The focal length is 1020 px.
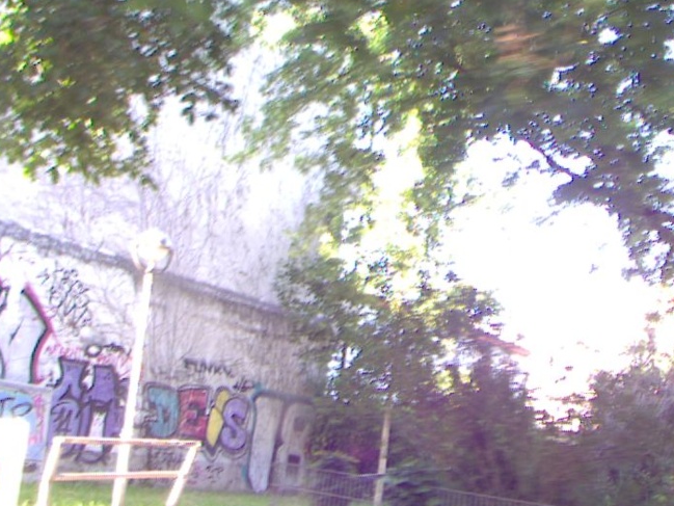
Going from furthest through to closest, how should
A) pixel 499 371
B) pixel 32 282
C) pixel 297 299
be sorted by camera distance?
pixel 297 299 → pixel 32 282 → pixel 499 371

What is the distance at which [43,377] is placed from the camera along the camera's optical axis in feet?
58.8

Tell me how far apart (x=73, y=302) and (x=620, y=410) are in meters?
12.2

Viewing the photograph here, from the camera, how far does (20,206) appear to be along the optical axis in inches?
701

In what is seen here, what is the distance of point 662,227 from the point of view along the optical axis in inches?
497

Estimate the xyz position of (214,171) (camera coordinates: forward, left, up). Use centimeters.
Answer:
(2136, 243, 149)

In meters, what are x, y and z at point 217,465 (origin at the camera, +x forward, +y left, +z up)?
(21.14, 2.49, -4.26)

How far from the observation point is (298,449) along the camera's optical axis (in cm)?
2317

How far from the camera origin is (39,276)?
1796 cm

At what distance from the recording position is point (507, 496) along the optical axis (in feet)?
29.1

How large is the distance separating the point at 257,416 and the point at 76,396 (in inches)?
187

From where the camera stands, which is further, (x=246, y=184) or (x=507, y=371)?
(x=246, y=184)

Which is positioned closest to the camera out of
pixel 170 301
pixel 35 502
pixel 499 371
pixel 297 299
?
pixel 499 371

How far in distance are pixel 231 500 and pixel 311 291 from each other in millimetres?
4834

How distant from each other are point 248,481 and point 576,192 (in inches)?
699

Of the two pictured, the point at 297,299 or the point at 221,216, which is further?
the point at 297,299

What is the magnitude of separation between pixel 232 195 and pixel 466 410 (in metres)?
13.4

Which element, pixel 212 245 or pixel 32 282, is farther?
pixel 212 245

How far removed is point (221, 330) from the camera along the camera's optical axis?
21.3 metres

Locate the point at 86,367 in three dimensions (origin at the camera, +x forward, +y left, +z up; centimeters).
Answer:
(1861, 446, -199)

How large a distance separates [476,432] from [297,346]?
14342mm

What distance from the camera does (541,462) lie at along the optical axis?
8.32 metres

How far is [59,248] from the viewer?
1828 centimetres
